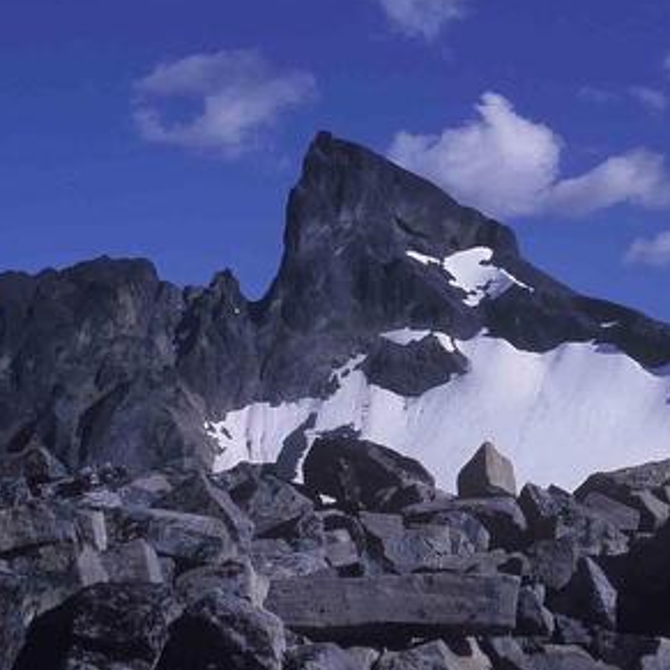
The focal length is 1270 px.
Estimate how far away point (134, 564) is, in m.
7.895
